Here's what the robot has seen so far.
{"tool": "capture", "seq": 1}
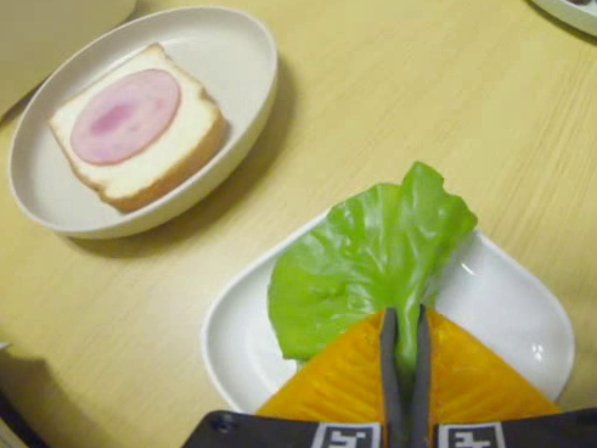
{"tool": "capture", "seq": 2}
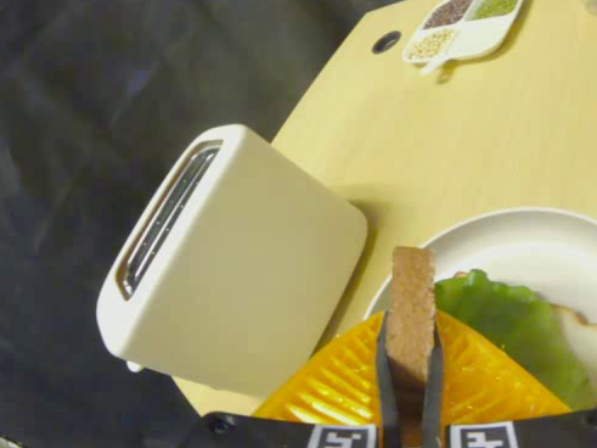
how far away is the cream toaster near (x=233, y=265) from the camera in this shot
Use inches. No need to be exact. 11
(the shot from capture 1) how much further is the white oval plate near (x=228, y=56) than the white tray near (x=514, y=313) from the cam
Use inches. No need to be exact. 4
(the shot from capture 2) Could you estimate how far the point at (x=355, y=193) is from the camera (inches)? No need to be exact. 16
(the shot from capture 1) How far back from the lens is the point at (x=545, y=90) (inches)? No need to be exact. 9
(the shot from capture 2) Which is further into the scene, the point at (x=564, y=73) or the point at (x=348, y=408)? point at (x=564, y=73)
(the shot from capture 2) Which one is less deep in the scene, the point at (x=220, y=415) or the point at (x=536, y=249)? point at (x=220, y=415)
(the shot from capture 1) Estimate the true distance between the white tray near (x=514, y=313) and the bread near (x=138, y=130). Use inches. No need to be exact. 9
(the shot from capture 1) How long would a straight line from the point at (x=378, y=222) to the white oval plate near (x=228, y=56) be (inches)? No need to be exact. 8
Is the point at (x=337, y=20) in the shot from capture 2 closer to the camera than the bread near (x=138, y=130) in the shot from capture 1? Nope
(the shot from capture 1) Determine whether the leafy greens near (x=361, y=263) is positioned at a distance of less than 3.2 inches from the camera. Nope
